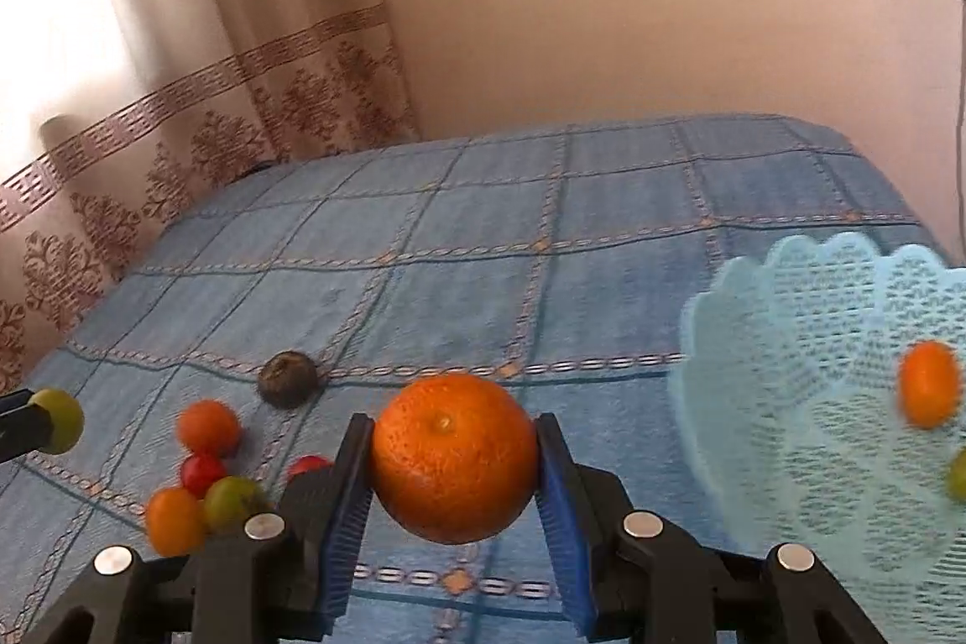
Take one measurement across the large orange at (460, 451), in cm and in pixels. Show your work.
True size ≈ 3.9 cm
Opposite edges: (391, 518), (515, 400)
Apparent size = √((515 − 391)² + (518 − 400)²) = 171 px
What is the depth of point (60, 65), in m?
0.484
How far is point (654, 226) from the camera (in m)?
0.363
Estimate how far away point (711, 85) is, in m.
1.017
